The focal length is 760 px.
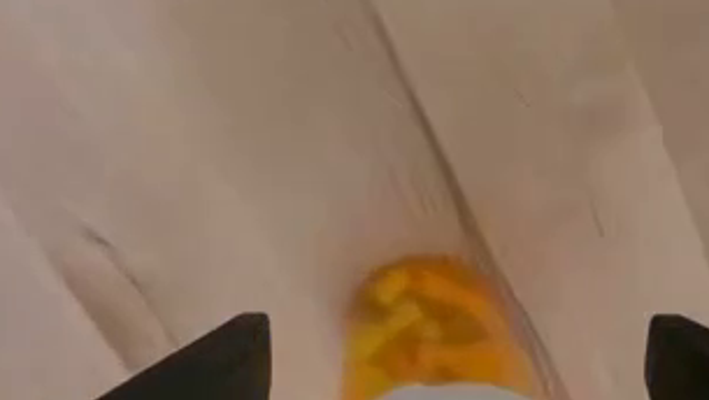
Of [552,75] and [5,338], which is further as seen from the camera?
[5,338]

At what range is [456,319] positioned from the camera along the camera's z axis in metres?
0.156

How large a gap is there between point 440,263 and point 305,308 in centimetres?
3.4

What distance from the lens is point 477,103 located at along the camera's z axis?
0.166 meters

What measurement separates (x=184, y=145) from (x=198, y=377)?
96 mm

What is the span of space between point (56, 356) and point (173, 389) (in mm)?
123

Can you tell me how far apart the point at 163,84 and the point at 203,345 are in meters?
0.088

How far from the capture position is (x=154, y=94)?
0.167 meters

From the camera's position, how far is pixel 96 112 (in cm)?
16.9

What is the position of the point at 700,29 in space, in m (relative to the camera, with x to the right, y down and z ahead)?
(0.076, -0.037, 0.160)

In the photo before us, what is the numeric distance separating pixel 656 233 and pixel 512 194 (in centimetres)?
3.7

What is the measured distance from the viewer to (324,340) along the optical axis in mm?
185

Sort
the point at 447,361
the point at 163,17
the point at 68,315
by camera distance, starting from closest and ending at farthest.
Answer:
the point at 447,361
the point at 163,17
the point at 68,315

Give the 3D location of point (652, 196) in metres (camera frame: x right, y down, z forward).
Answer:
(0.070, -0.001, 0.172)

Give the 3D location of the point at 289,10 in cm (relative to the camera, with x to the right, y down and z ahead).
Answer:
(-1.3, -4.0, 16.1)

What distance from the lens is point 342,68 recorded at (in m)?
0.165

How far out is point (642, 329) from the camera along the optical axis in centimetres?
18.3

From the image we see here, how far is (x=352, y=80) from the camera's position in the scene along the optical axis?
16.5cm

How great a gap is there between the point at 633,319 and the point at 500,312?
0.035 meters

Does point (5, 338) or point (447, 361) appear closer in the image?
point (447, 361)

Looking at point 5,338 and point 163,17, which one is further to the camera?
point 5,338

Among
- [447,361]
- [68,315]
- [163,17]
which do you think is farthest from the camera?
[68,315]

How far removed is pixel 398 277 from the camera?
0.175 meters
